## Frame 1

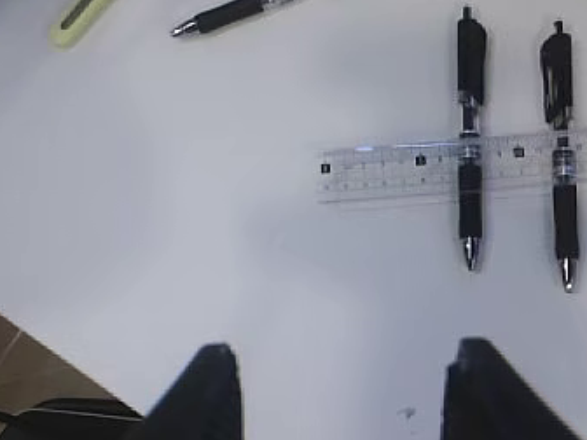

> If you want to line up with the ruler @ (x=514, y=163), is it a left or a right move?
right
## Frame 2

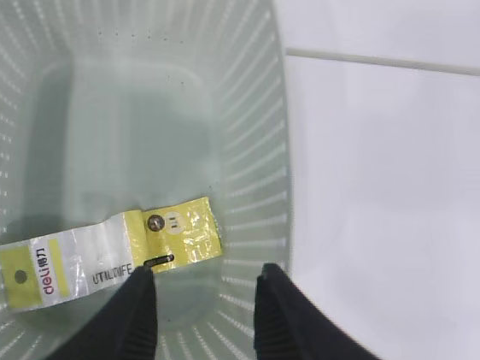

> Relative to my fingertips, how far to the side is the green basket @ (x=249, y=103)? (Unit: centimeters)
right by 2.7 cm
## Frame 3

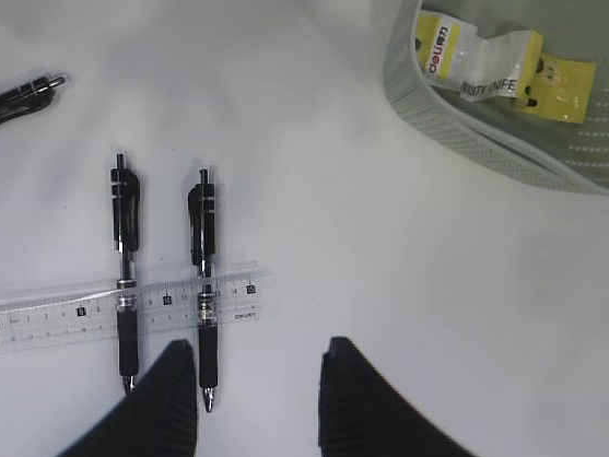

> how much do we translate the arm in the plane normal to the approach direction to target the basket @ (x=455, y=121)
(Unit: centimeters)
right by 9.6 cm, up by 2.0 cm
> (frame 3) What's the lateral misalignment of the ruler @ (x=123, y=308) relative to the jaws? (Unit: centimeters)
left by 7.6 cm
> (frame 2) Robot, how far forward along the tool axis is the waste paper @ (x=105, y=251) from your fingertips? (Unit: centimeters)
roughly 10.7 cm
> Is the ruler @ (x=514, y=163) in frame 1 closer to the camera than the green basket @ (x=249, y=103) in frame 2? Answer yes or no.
no
